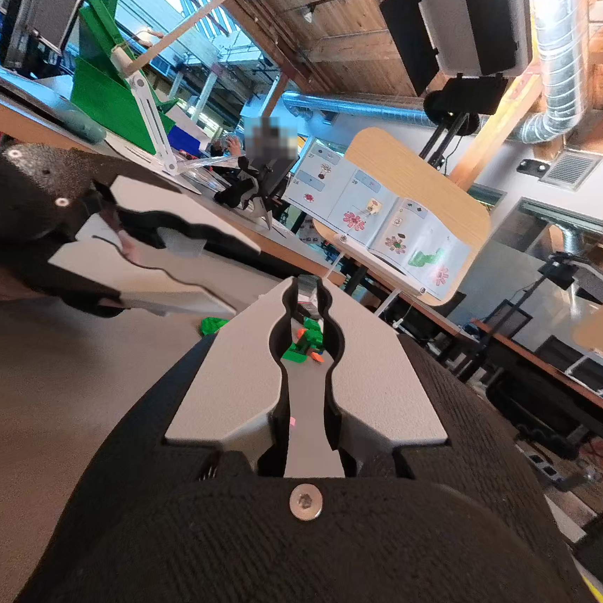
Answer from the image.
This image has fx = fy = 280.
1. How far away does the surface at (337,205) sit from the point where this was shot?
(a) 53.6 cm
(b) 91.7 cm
(a)
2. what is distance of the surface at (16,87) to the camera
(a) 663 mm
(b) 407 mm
(b)
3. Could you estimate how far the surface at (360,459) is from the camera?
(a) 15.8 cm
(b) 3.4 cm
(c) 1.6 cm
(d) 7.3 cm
(d)
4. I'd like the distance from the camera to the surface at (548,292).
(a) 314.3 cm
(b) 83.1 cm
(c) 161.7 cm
(a)
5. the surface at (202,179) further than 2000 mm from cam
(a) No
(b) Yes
(a)
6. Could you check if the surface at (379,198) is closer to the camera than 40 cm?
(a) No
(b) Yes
(a)
